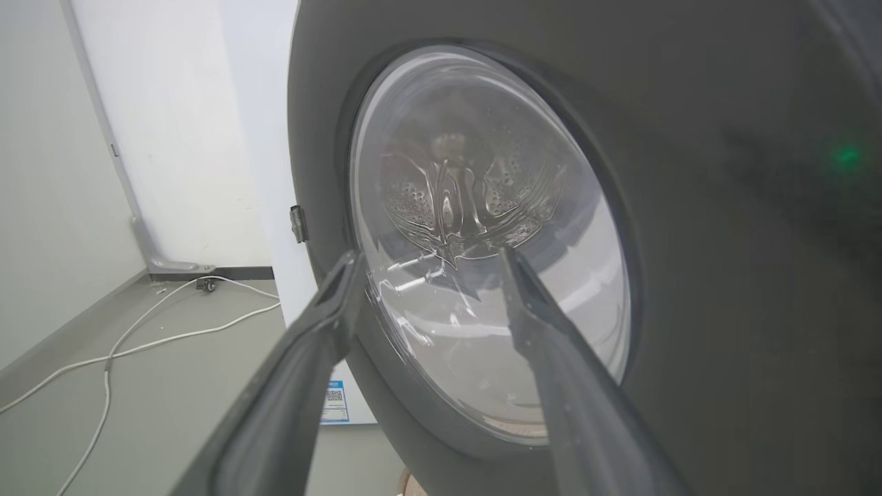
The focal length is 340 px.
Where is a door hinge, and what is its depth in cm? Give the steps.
Position in the image: (301, 235)
Edges: (295, 205), (301, 242)
Apparent size = sqrt((301 - 295)^2 + (242 - 205)^2) = 37 px
Actual size ≈ 4.8 cm
Depth = focal length * actual size / apparent size = 340 * 4.8 / 37 = 44.1 cm
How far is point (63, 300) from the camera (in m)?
0.826
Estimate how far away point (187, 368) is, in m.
0.813
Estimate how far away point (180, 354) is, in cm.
85.2
